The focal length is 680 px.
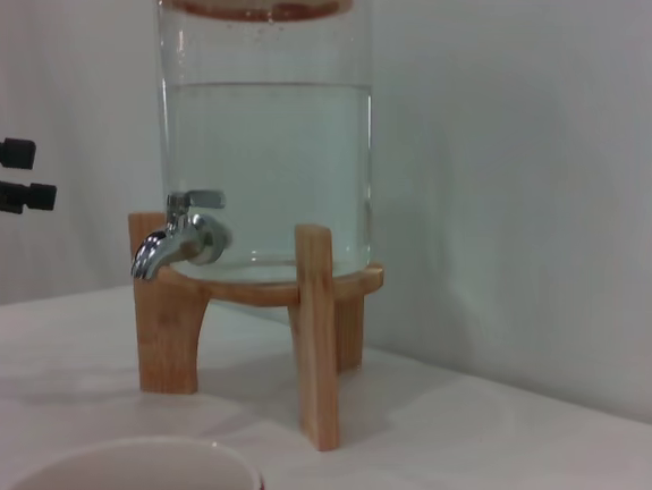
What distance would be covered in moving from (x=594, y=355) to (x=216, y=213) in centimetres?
30.2

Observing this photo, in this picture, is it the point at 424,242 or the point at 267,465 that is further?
the point at 424,242

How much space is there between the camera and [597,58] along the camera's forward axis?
1.598 ft

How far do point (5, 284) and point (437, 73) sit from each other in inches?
38.12

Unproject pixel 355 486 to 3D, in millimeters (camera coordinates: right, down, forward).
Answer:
(18, 146, 415)

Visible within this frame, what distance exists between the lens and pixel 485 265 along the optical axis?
0.577 metres

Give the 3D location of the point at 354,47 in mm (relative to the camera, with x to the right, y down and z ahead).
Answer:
(19, -134, 469)

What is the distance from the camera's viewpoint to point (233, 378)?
610mm

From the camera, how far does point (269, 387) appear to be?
0.586 metres

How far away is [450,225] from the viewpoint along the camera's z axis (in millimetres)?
596

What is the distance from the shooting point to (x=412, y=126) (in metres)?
0.610

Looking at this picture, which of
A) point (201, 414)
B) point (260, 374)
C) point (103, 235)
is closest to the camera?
point (201, 414)

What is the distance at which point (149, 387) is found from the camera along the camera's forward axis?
56.8 cm

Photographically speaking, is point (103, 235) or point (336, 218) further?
point (103, 235)

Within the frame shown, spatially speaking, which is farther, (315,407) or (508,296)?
(508,296)

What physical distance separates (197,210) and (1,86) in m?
0.860

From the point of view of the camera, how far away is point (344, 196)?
0.472 metres

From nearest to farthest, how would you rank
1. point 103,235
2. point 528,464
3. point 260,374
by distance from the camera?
1. point 528,464
2. point 260,374
3. point 103,235

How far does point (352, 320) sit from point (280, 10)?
270mm

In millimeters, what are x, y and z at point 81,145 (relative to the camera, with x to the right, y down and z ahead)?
(-351, -142, 1004)

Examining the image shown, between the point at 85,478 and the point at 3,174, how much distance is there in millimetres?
1030

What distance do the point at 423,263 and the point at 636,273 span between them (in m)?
0.190

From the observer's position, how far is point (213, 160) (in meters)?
0.453
